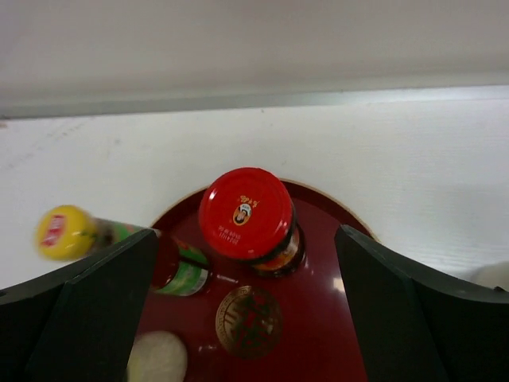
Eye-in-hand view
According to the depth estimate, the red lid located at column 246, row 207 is 21.5 cm from the camera.
